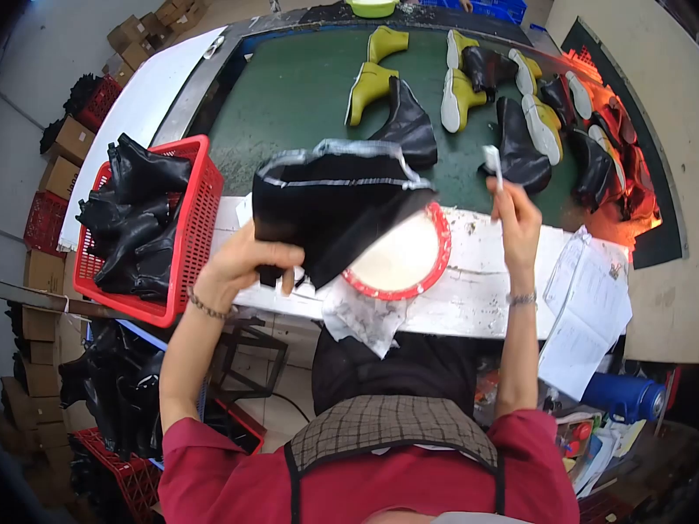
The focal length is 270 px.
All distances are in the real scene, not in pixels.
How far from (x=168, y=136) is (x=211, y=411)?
1.149 meters

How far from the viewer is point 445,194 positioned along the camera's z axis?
0.538 m

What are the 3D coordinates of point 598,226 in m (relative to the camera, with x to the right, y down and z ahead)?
(0.644, -0.087, 0.466)

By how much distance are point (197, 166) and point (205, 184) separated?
62 mm

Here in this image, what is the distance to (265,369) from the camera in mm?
1212

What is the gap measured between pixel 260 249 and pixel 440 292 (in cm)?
34.2

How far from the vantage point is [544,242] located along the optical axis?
1.495ft

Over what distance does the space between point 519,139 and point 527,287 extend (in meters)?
0.395

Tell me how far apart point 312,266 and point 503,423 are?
0.323m

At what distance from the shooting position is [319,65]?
0.681 meters

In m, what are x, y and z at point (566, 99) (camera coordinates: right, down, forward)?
(0.640, -0.477, 0.483)

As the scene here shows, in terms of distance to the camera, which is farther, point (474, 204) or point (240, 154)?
point (240, 154)

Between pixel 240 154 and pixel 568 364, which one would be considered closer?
pixel 568 364

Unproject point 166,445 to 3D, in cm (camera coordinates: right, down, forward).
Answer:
(-20.9, 21.2, 19.8)

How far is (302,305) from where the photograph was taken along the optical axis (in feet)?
1.644

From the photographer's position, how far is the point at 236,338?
123.5 centimetres

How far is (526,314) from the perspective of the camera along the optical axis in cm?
32.8

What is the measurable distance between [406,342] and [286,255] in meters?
0.356

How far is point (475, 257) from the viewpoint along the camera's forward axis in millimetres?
474

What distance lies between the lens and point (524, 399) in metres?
0.313
